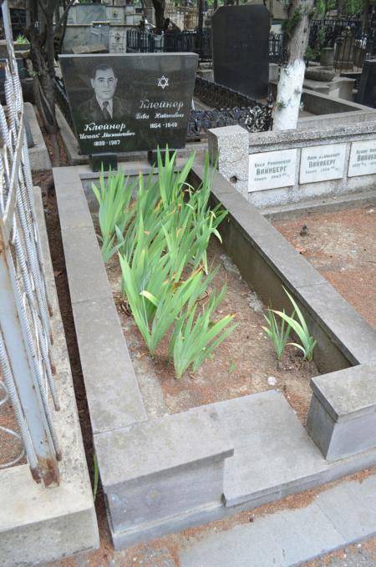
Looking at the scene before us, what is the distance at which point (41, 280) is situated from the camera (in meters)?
2.04

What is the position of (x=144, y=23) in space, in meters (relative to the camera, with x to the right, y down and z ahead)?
(-1.28, -7.76, 14.14)

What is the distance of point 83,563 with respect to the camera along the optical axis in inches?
64.7

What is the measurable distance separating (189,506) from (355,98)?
29.5 feet

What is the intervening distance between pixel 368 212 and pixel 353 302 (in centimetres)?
192

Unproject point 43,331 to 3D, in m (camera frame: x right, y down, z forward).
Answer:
(-0.56, 0.19, 1.85)

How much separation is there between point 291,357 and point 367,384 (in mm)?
743

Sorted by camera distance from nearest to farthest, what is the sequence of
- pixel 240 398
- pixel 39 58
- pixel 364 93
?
pixel 240 398, pixel 39 58, pixel 364 93

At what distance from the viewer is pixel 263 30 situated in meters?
7.60

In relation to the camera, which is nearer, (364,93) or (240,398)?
(240,398)

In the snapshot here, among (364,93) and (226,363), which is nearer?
(226,363)

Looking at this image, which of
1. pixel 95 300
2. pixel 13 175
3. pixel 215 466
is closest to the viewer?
pixel 13 175

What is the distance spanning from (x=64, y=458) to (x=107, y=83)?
328 cm

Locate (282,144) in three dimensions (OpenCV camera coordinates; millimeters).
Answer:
(877, -1290, 4379)

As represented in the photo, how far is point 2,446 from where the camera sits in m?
1.91

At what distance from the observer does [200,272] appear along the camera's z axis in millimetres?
2270

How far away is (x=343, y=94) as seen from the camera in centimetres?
930

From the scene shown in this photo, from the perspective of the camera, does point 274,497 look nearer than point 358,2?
Yes

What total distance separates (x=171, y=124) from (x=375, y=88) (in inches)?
191

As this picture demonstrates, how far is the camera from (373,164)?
482cm

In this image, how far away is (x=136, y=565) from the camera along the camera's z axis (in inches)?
65.1

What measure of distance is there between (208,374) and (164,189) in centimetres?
142

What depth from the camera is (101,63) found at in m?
3.88
